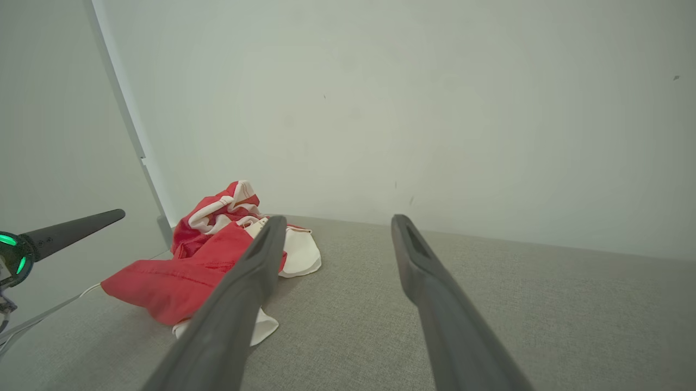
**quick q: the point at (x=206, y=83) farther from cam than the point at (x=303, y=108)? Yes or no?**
Yes.

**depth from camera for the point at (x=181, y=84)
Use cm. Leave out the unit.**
77.2

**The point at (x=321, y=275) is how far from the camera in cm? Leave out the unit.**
34.3

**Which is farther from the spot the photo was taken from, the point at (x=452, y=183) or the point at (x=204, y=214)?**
point at (x=452, y=183)

